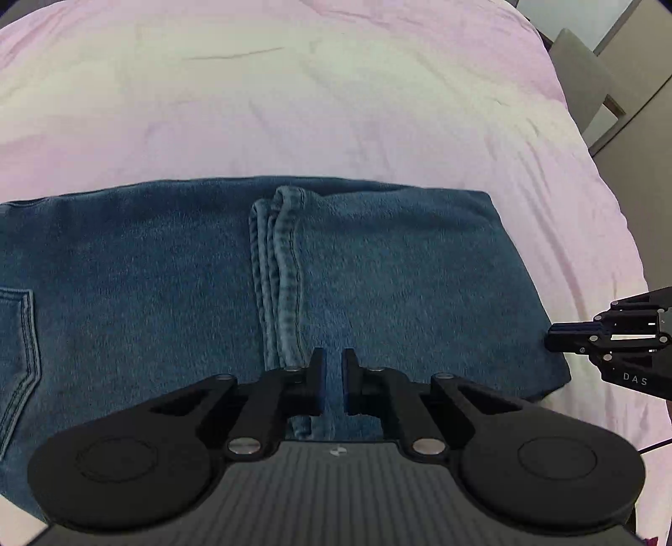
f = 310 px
straight-line distance pixel (509, 464) to pixel (582, 295) (cm) ... 43
viewer distance to pixel (373, 312) (cm) ... 18
pixel (582, 295) vs pixel (509, 464) depth delta (cm) ... 29
camera-to-pixel (116, 325) distance (cm) ... 14
z offset pixel (298, 51) from pixel (395, 223) (cm) ... 10
estimated depth of pixel (299, 154) (cm) ... 25
